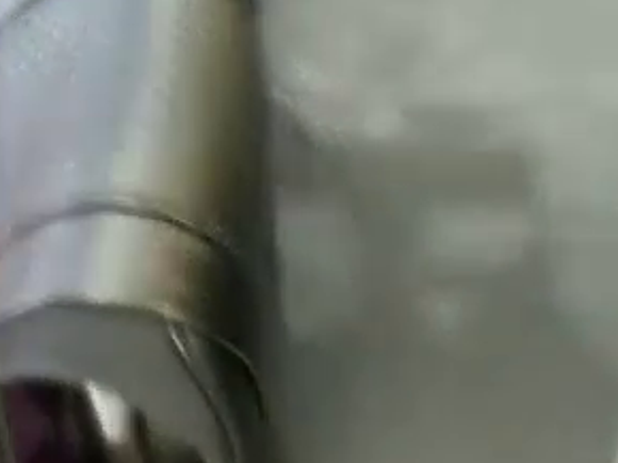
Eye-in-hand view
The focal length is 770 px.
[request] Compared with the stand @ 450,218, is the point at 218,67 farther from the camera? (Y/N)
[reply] N
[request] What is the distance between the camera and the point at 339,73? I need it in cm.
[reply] 23.6 centimetres.
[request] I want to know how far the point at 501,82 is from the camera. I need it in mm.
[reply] The camera is 228 millimetres from the point at 501,82.
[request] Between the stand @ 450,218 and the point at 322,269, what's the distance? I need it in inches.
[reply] Best guess: 1.7 inches.
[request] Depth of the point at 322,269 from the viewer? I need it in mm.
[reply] The point at 322,269 sits about 245 millimetres away.
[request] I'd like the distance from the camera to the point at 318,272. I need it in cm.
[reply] It's roughly 24.6 centimetres from the lens.
